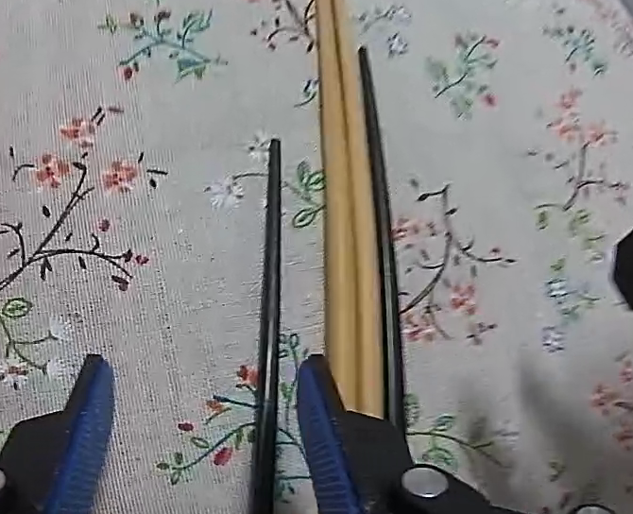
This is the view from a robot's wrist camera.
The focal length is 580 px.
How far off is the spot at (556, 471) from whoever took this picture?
Approximately 175 millimetres
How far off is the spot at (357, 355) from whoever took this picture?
Approximately 164 millimetres
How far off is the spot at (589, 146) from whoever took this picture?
Approximately 233 millimetres
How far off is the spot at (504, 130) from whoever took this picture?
Approximately 218 millimetres
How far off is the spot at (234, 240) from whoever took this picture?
Approximately 167 millimetres
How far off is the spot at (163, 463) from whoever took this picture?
Approximately 139 millimetres
